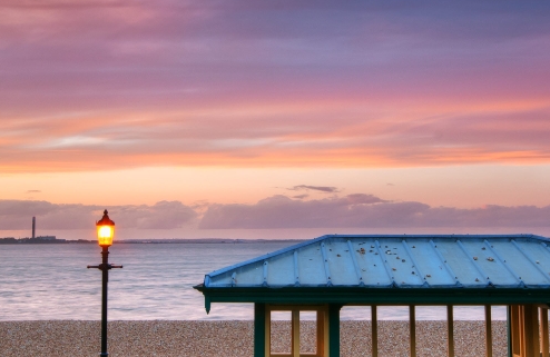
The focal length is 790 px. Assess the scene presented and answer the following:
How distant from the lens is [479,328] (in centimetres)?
3876

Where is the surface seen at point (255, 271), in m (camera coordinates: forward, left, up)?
(12.64, 0.31, -1.51)

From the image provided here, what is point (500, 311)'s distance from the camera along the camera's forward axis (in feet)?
179

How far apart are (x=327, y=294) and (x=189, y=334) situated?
24291mm

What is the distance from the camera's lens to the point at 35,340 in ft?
111

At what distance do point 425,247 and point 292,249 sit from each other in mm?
2359

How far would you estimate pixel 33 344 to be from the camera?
32821mm

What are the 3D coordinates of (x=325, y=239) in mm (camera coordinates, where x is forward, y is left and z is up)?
(14146, -912, -1107)

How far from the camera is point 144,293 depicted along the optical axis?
7940 cm

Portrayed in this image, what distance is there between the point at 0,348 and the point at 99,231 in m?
17.3

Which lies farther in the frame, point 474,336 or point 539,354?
point 474,336

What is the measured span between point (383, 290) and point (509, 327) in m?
3.66

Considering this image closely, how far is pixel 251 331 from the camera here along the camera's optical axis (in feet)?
116

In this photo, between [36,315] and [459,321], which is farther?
[36,315]

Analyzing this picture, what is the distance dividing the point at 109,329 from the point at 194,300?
28363mm

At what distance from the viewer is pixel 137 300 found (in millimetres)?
69812

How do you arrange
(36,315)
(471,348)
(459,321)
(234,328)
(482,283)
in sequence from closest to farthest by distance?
(482,283) → (471,348) → (234,328) → (459,321) → (36,315)

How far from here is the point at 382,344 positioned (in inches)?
1270

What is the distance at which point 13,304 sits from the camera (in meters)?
66.0

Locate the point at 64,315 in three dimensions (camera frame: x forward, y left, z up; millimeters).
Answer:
(54691, 14535, -9476)

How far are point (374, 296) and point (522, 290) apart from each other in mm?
2273

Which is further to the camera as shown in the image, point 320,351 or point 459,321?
point 459,321

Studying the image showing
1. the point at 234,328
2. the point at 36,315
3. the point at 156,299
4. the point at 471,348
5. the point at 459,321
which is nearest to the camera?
the point at 471,348
